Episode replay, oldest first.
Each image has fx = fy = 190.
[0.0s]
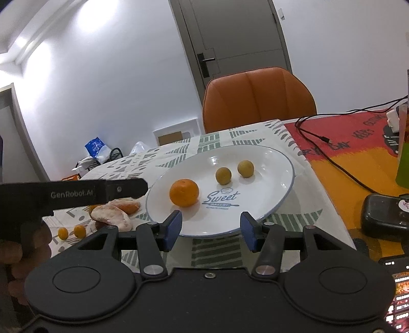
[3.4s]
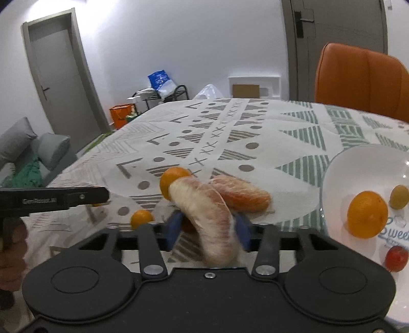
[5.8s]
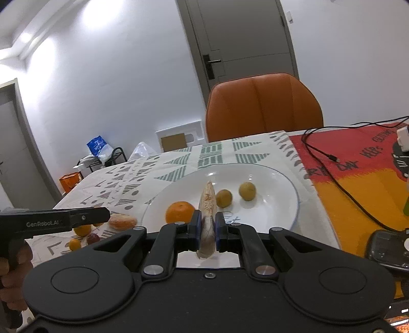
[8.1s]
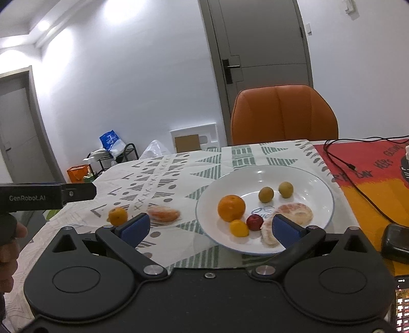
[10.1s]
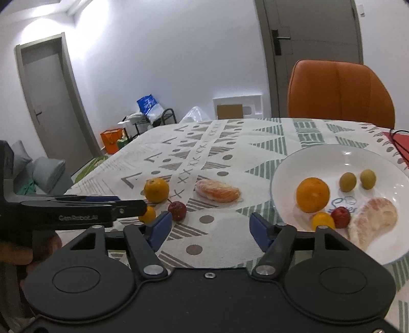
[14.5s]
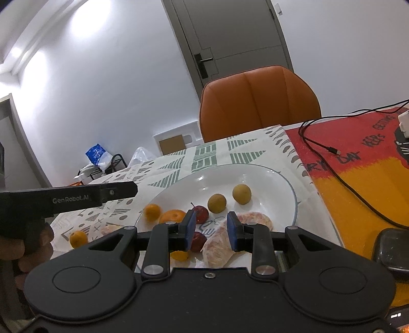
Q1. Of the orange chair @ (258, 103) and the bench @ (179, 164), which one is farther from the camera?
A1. The orange chair.

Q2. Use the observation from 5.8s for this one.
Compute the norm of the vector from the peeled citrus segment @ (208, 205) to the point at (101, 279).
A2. Around 9.7 centimetres.

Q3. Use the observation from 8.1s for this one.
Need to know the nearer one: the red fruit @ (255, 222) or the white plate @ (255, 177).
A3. The red fruit.

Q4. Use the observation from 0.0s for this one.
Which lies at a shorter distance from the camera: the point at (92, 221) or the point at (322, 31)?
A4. The point at (92, 221).

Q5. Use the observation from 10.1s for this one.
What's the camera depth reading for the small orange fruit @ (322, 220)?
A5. Around 16.7 centimetres.

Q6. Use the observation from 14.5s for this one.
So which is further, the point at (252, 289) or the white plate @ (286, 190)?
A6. The white plate @ (286, 190).

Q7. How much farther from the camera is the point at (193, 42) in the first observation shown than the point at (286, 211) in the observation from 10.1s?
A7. 123.9 centimetres.

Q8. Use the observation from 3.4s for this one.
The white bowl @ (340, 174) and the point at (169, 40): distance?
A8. Around 197.3 centimetres.

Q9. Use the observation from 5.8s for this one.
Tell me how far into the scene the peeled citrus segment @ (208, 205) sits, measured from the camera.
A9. Around 13.6 centimetres.

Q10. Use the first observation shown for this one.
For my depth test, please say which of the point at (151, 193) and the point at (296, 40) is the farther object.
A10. The point at (296, 40).

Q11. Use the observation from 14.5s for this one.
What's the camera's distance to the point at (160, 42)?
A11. Around 138.6 centimetres.

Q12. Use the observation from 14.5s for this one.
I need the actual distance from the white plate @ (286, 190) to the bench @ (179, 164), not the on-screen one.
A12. Around 30.4 centimetres.

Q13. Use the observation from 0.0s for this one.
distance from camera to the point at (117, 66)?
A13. Around 154.3 centimetres.

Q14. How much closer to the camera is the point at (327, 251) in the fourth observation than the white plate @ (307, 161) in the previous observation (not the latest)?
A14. 17.7 centimetres.

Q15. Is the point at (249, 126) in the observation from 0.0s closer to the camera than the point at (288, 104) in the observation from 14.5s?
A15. Yes.

